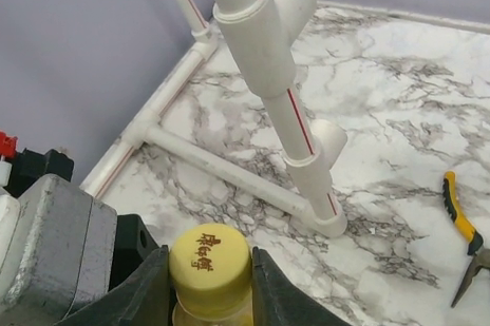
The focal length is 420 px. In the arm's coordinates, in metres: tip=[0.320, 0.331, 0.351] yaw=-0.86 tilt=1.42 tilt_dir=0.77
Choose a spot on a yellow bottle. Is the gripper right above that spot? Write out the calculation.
Yellow bottle: pixel (209, 262)
Going straight down, the gripper lands at: (214, 260)
Error right in the image: about 0.003 m
Error up in the image: about -0.005 m
Image right, in the arm's axes = (cos(yaw), sin(yaw)) = (cos(-0.86), sin(-0.86)) = (0.652, -0.758)
Image up, in the arm's axes = (-sin(yaw), cos(yaw)) = (0.758, 0.652)
Move = error right * image right + error up * image up = 0.003 * (0.652, -0.758) + (-0.005) * (0.758, 0.652) = (-0.002, -0.006) m
New position = tip + move = (0.320, 0.331) + (-0.002, -0.006) = (0.318, 0.325) m
Length of the move = sqrt((-0.002)^2 + (-0.006)^2) = 0.006 m
Lined up (within 0.02 m)? 0.006 < 0.02, so yes
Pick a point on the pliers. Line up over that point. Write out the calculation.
Pliers: pixel (486, 259)
Going straight down, the gripper lands at: (214, 260)
Error right in the image: about 0.146 m
Error up in the image: about 0.102 m
Image right, in the arm's axes = (cos(yaw), sin(yaw)) = (cos(-0.86), sin(-0.86)) = (0.652, -0.758)
Image up, in the arm's axes = (-sin(yaw), cos(yaw)) = (0.758, 0.652)
Move = error right * image right + error up * image up = 0.146 * (0.652, -0.758) + 0.102 * (0.758, 0.652) = (0.173, -0.044) m
New position = tip + move = (0.320, 0.331) + (0.173, -0.044) = (0.493, 0.287) m
Length of the move = sqrt(0.173^2 + (-0.044)^2) = 0.179 m
Lined up already (within 0.02 m)? 0.179 >= 0.02, so no
